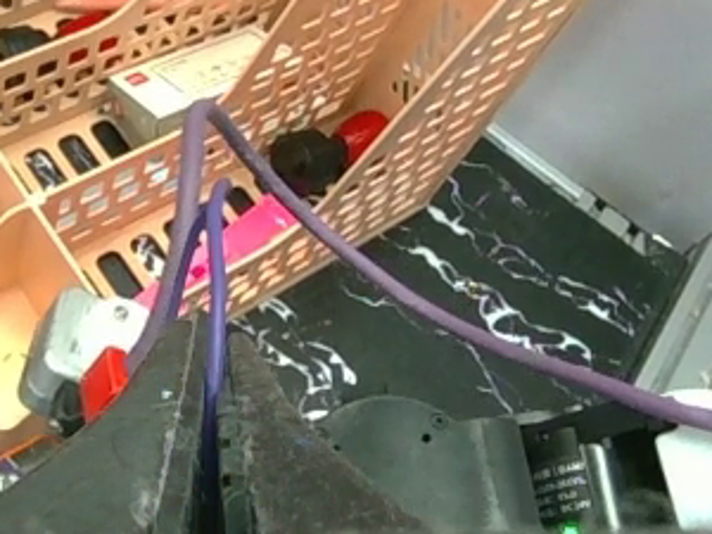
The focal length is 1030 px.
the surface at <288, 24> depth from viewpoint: 0.518 m
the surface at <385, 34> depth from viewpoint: 0.616 m
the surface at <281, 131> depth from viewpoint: 0.636 m
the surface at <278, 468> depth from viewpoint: 0.090 m
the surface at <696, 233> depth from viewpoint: 0.775 m
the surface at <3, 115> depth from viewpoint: 0.563 m
